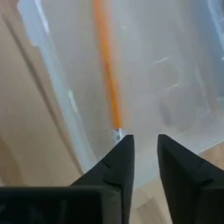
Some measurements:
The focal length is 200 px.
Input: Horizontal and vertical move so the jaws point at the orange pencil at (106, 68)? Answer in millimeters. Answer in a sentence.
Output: Relative to where the gripper currently aims, the orange pencil at (106, 68) lies 29 mm to the left and 32 mm up.
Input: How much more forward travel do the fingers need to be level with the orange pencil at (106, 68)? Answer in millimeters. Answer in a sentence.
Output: Moving straight along its axis, the tool tip reaches the level of the orange pencil at (106, 68) after 61 mm.
